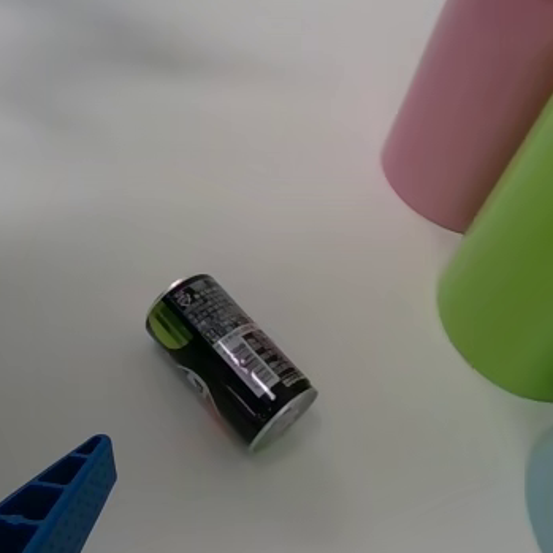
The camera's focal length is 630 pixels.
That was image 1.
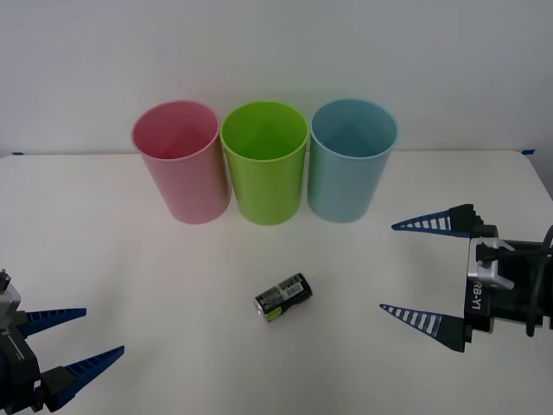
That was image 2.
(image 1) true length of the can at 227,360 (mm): 109
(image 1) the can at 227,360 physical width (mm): 50
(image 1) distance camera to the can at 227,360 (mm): 354
